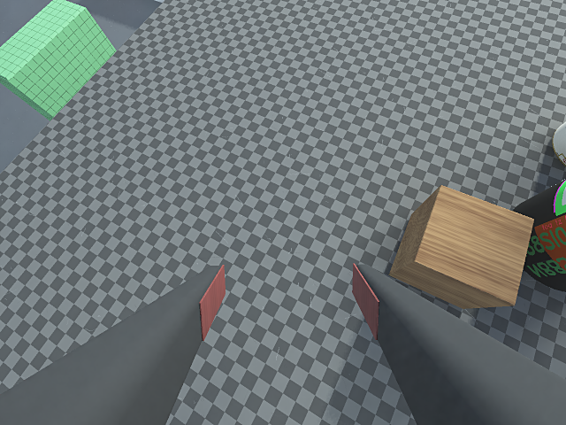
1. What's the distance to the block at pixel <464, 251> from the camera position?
14.8 centimetres
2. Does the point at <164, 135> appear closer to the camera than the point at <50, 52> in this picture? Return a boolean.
true
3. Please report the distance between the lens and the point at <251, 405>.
17.4 centimetres
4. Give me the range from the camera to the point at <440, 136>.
22.9 centimetres
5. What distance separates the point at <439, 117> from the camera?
23.6 centimetres
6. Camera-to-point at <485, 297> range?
14.7 centimetres
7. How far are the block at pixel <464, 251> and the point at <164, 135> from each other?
24.6 centimetres
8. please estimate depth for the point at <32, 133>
126.5 centimetres
